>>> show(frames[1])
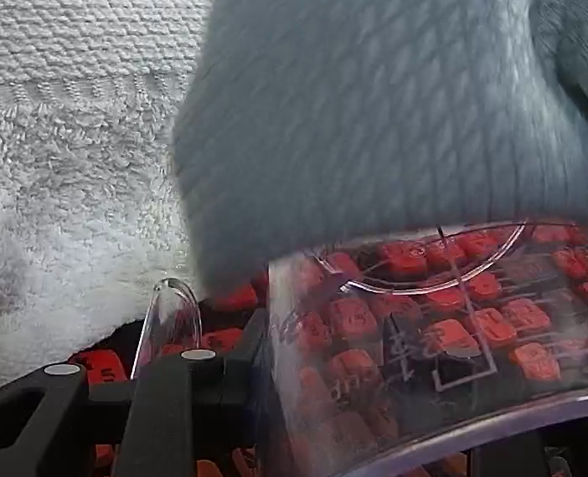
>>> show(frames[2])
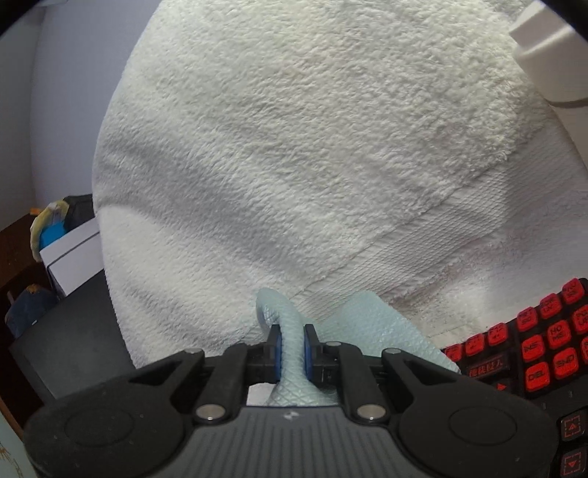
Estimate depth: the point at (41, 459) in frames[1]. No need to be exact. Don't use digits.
Seven centimetres.

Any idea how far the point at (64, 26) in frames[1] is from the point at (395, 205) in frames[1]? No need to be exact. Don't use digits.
Ten centimetres.

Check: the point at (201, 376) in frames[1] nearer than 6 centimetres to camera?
No.

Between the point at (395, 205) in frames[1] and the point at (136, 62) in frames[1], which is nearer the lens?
The point at (395, 205) in frames[1].

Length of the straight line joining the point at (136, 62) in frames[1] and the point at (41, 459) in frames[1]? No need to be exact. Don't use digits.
Eleven centimetres.

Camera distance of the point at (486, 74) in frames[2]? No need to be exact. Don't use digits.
Ten centimetres.

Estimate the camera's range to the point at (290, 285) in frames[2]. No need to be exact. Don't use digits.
Twenty-four centimetres.

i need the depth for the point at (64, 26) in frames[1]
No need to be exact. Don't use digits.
Thirteen centimetres.

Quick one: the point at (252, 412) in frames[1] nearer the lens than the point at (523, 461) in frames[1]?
No.

